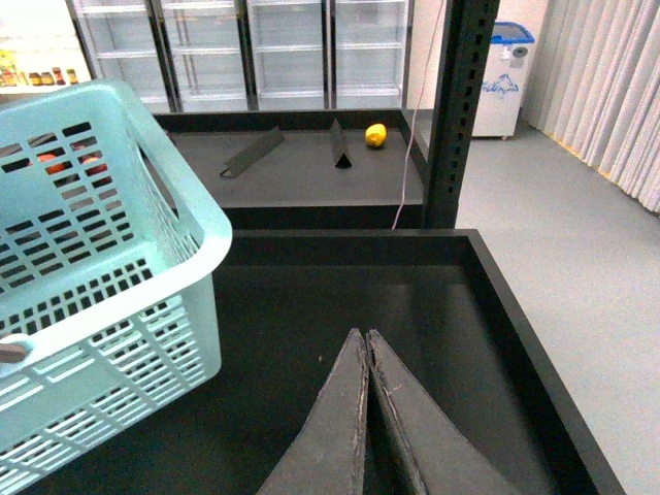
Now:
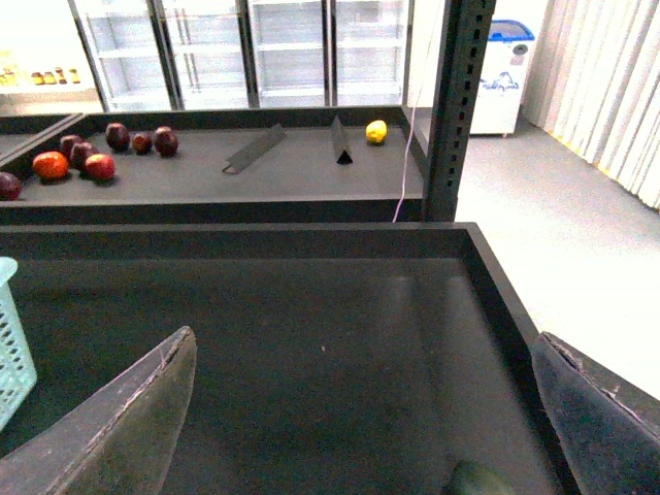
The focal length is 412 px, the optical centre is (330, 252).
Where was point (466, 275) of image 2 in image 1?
[467, 283]
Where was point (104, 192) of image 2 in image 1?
hidden
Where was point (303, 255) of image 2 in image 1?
[302, 261]
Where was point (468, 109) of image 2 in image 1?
[469, 116]
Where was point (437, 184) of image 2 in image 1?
[438, 190]
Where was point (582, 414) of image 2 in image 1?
on the gripper
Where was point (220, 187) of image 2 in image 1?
[218, 191]
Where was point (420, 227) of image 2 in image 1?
[420, 234]
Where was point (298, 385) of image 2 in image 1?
[297, 396]
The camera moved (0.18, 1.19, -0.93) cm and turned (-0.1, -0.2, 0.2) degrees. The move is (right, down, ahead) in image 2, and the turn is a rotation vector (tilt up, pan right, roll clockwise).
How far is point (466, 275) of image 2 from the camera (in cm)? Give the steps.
In image 1: (467, 283)
Lens distortion: small
Without the rotation = (467, 283) rotated by (0.1, 0.2, -0.2) degrees = (469, 282)
Parallax in y = 282 - 275 = 7 px, too small to triangulate
Estimated depth ≈ 76.9 cm
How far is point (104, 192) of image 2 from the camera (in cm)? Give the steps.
In image 1: hidden, so can't triangulate
Estimated depth ≈ 109.8 cm
